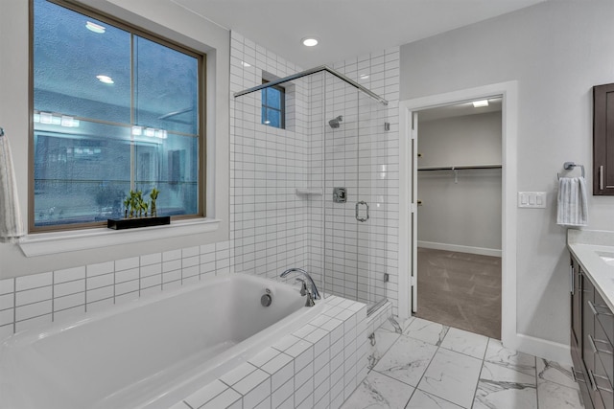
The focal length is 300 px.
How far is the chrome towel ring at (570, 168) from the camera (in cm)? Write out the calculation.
Opposite edges: (557, 173), (585, 172)
Physical size ≈ 19.0 cm
Apparent size = sqrt((585 - 557)^2 + (173 - 172)^2) = 28 px
Depth = focal length * physical size / apparent size = 300 * 19.0 / 28 = 203.6 cm
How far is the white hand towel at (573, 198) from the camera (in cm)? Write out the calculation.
Opposite edges: (572, 177), (572, 226)
Physical size ≈ 33.1 cm
Apparent size = 226 - 177 = 49 px
Depth = focal length * physical size / apparent size = 300 * 33.1 / 49 = 202.7 cm
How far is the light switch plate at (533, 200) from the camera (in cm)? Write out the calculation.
Opposite edges: (517, 199), (546, 199)
Physical size ≈ 21.0 cm
Apparent size = 546 - 517 = 29 px
Depth = focal length * physical size / apparent size = 300 * 21.0 / 29 = 217.2 cm
